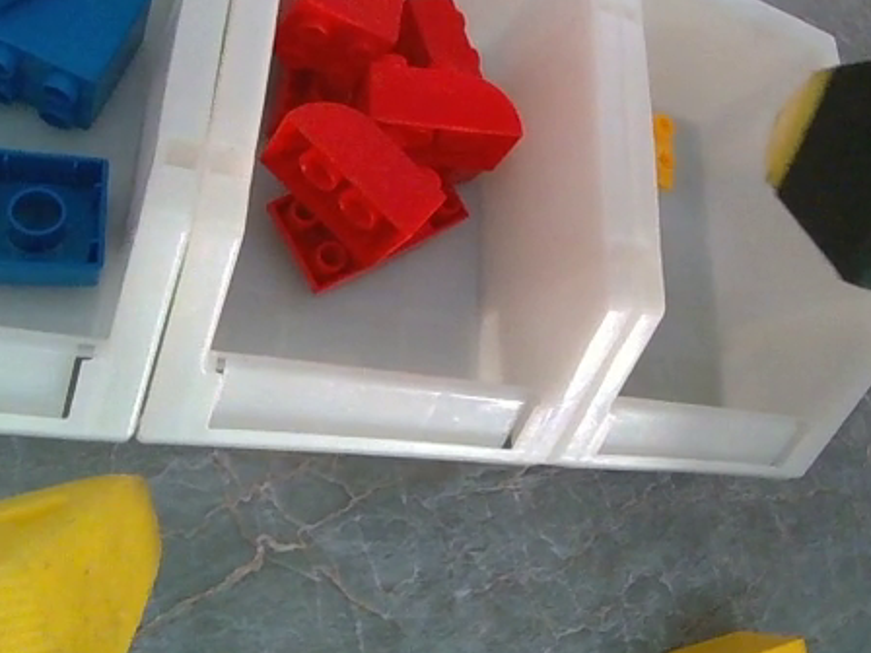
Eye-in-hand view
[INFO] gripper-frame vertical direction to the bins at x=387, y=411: down
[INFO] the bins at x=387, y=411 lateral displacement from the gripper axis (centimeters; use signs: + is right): -3.8
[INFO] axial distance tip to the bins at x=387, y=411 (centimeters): 10.0
